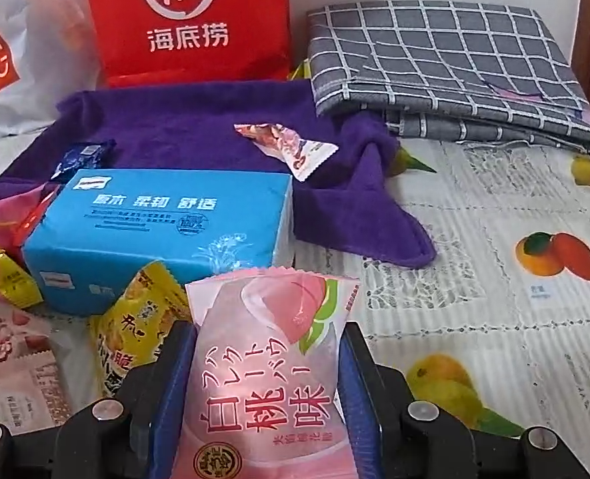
1. I want to know how far the table seen at [557, 240] is from the camera. Measure in cm. Leave out the unit.
28.3
2. Along the viewing direction, how far away is the spot at [70, 384]? Measure in cm. Leave out the unit.
20.0
3. Checking: how far is the spot at [171, 308] from my camera right now? Measure in cm. Leave out the unit.
18.3
4. what depth is the spot at [527, 79] at
Measure in cm. Leave out the unit.
41.8
5. Using depth, how far is the spot at [13, 230] from the table seen at [557, 240]? Measure in cm. Leave out the unit.
40.3
